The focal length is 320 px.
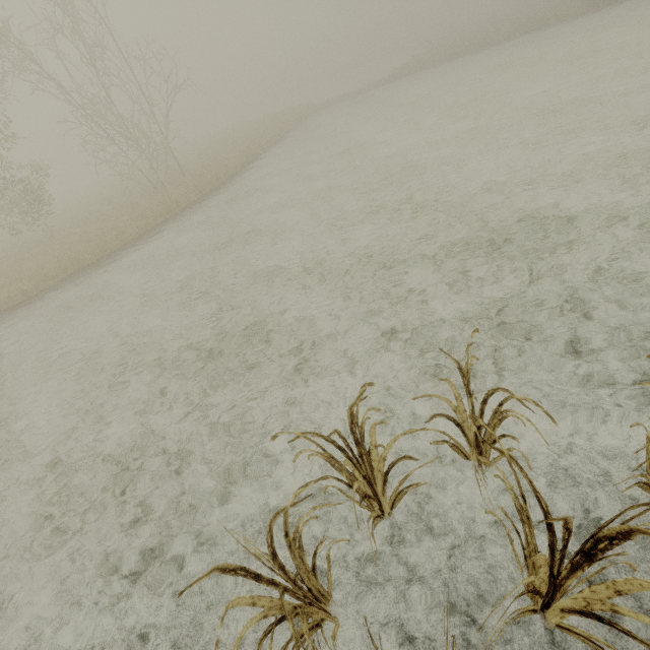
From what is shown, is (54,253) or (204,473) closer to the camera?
(204,473)

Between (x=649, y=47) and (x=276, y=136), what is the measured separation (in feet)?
63.3

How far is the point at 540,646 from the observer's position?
6.95 feet

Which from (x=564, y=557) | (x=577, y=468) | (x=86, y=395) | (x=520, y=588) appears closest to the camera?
(x=564, y=557)

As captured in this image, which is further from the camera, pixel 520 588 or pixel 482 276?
pixel 482 276

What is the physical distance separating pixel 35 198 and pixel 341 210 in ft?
58.2

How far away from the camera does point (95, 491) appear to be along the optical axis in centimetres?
424

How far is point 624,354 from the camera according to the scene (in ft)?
11.2

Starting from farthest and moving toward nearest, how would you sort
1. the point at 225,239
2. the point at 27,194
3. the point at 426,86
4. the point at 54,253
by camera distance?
the point at 426,86 > the point at 27,194 > the point at 54,253 > the point at 225,239

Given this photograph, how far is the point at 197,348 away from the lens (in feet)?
19.7

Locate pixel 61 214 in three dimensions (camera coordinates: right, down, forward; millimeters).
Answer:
(-20223, -8455, 24938)

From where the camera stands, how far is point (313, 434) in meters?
2.07

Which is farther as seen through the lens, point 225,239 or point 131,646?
point 225,239

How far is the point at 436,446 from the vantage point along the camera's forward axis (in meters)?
3.31

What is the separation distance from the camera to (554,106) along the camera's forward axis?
1034cm

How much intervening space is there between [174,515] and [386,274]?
476 centimetres

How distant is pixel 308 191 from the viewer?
37.4 feet

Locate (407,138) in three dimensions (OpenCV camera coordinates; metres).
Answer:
(3.27, -7.37, 12.85)

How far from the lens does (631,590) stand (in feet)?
3.82

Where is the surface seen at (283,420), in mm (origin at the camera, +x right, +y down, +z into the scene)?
(-526, 1227, 4156)

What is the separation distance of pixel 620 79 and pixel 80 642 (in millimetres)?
17331
